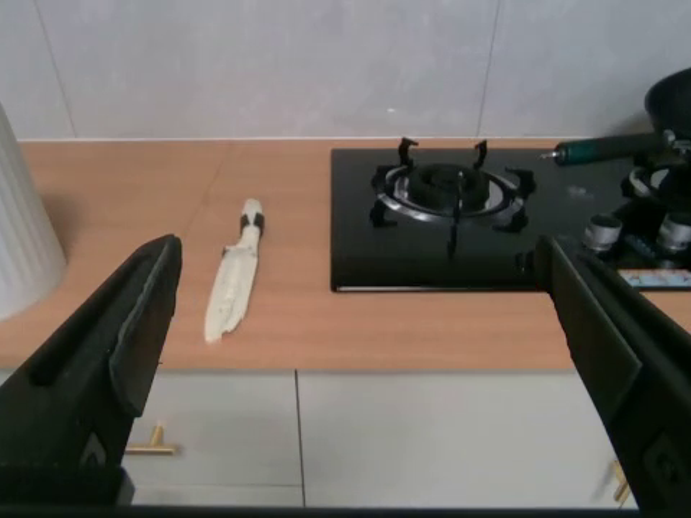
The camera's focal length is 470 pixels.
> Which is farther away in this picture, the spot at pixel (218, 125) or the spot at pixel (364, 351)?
the spot at pixel (218, 125)
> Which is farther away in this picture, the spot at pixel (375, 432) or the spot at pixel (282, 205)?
the spot at pixel (282, 205)
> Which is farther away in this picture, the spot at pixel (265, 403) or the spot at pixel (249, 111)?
the spot at pixel (249, 111)
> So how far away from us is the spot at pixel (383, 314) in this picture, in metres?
approximately 0.48 metres
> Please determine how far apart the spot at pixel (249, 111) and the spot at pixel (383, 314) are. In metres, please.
approximately 0.62 metres
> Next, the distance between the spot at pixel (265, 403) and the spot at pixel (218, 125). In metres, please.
approximately 0.63 metres
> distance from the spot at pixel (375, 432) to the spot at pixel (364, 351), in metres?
approximately 0.13 metres
